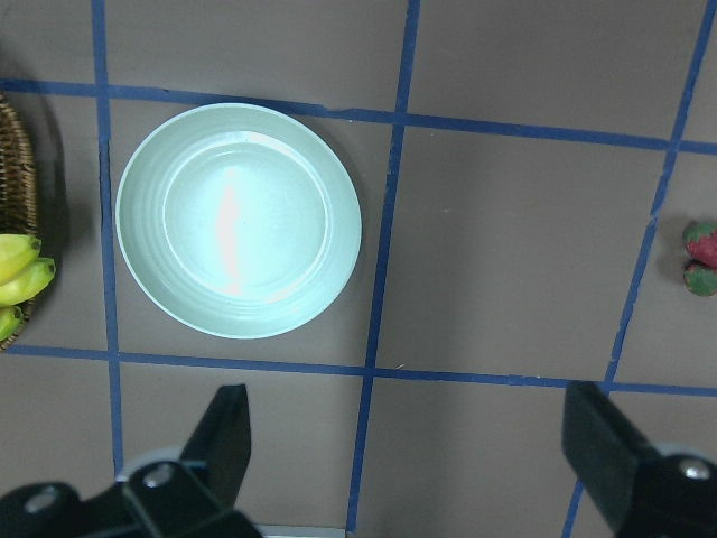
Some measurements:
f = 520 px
lateral correction for the plate at pixel (240, 219): Left
gripper advance to level with the plate at pixel (240, 219): 29.5 centimeters
gripper line to the plate at pixel (240, 219), vertical (wrist cam): Up: 1.9 centimeters
